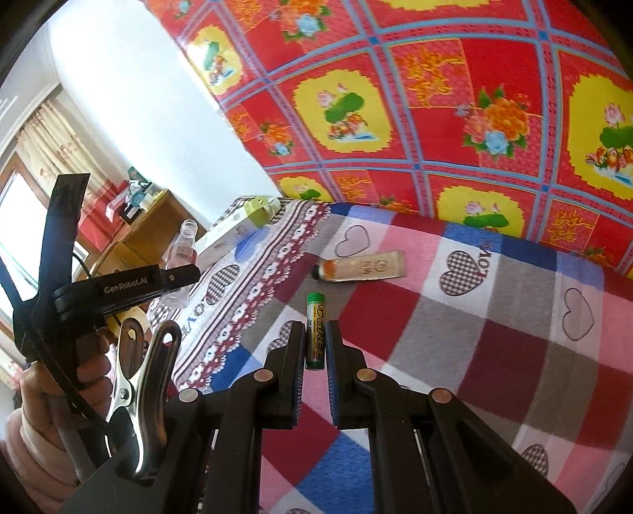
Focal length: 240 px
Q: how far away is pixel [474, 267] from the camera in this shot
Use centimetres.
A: roughly 22.3 centimetres
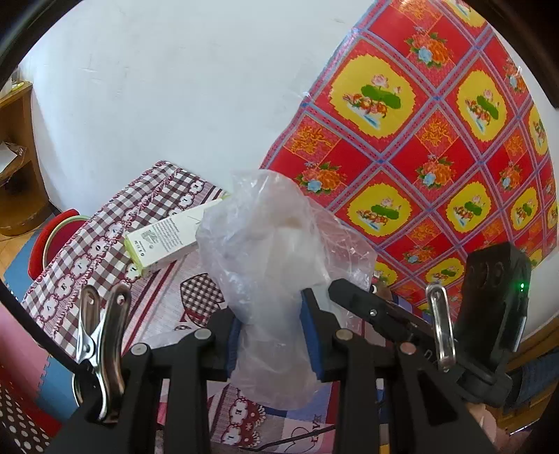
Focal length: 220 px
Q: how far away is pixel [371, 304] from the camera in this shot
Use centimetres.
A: roughly 12.9 centimetres
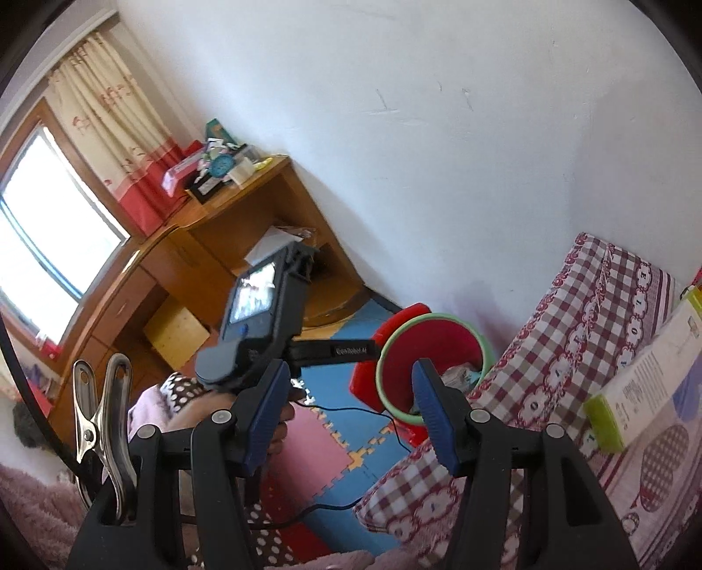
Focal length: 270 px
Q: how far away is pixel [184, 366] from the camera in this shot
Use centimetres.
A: roughly 170.3 centimetres
